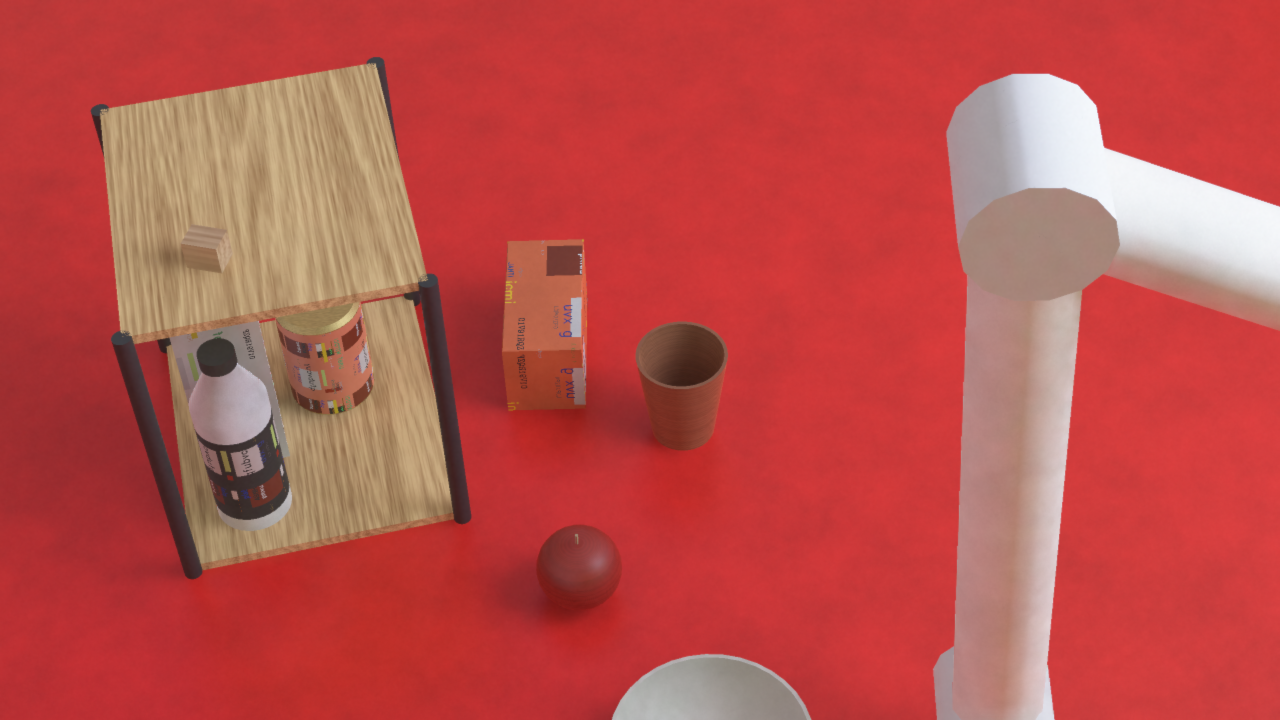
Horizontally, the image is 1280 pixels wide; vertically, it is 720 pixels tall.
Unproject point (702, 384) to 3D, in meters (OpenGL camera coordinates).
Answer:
(0.052, -0.020, -1.731)

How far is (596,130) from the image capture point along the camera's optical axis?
209.6 cm

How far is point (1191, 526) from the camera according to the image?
1732mm

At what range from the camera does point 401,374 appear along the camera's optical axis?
6.114 ft

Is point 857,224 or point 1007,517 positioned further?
point 857,224

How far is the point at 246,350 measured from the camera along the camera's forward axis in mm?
1696

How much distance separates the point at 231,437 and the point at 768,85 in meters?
0.75

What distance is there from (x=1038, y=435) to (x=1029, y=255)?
0.540 feet

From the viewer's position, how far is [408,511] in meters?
1.76

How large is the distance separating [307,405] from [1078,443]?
2.211ft

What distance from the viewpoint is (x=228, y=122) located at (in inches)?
66.27

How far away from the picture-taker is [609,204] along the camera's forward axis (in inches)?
79.56

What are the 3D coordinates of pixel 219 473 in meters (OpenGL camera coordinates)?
(-0.344, -0.093, -1.695)

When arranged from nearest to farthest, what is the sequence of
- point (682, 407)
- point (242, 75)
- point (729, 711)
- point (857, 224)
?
1. point (729, 711)
2. point (682, 407)
3. point (857, 224)
4. point (242, 75)

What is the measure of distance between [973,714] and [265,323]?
79.3cm

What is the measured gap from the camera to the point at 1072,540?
1726mm

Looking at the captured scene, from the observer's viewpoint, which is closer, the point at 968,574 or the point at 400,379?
the point at 968,574

